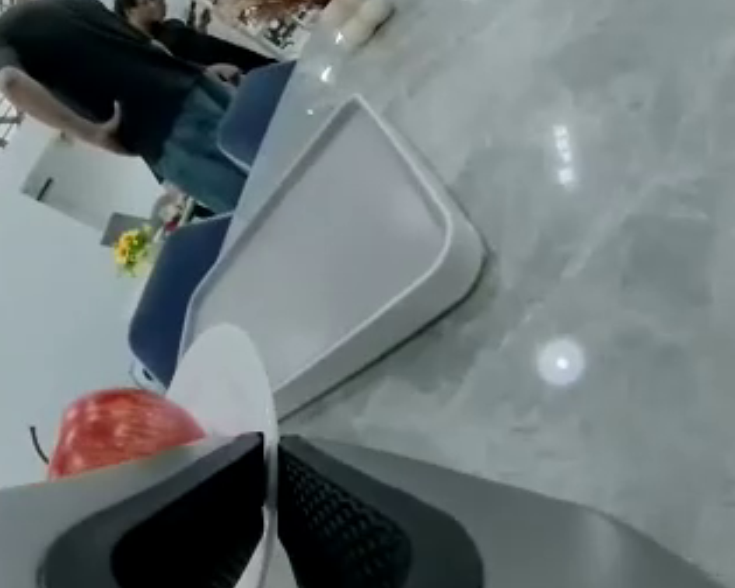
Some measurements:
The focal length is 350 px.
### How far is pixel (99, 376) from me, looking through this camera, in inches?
84.8

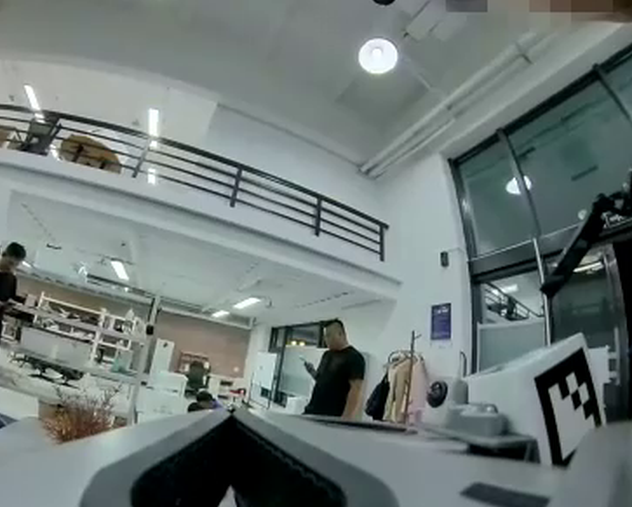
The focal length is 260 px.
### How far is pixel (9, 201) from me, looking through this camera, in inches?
62.2

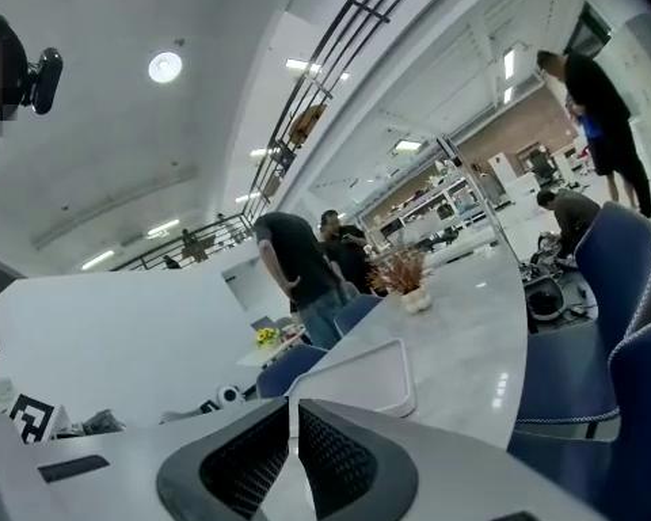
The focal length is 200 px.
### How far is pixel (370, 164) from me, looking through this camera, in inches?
176.7

